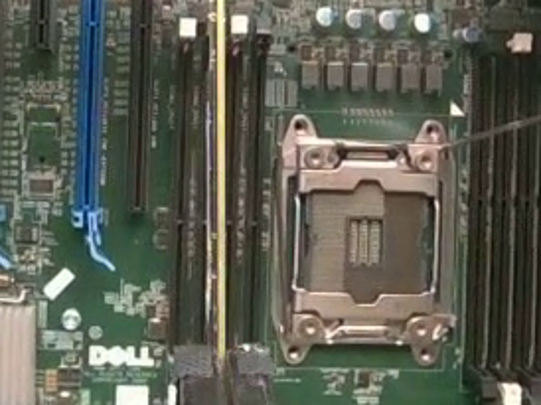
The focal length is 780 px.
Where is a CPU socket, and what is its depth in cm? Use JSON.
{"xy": [364, 222], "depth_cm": 32.4}
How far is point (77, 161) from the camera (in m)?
0.32
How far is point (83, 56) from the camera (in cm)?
31.5
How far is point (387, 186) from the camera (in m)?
0.32
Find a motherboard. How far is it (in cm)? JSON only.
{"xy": [184, 115], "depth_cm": 32.1}
